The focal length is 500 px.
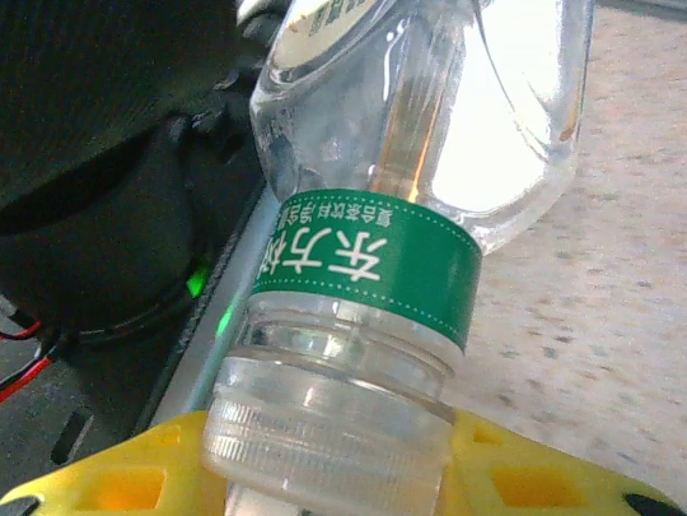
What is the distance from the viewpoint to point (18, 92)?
58mm

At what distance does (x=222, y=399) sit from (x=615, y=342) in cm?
14.3

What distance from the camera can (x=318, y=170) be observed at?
89 millimetres

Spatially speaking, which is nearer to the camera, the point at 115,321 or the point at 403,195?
the point at 403,195

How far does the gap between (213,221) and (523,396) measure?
0.118 m

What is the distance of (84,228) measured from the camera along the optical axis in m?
0.110

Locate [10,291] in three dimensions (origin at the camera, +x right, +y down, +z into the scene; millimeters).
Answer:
(-86, 9, 124)

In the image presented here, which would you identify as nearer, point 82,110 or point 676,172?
point 82,110

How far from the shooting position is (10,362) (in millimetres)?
146

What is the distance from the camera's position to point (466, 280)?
0.086 meters

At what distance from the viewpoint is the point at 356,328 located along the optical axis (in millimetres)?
76

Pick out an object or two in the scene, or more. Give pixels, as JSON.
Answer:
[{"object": "clear bottle", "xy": [445, 101]}]

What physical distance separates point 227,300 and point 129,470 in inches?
3.78

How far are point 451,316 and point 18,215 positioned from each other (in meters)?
0.092

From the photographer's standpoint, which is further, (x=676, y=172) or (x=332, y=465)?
(x=676, y=172)

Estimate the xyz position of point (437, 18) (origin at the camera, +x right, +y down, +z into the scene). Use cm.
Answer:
(1.7, -4.3, 9.0)

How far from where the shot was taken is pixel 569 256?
0.185 m

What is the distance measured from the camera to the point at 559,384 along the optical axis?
0.527ft
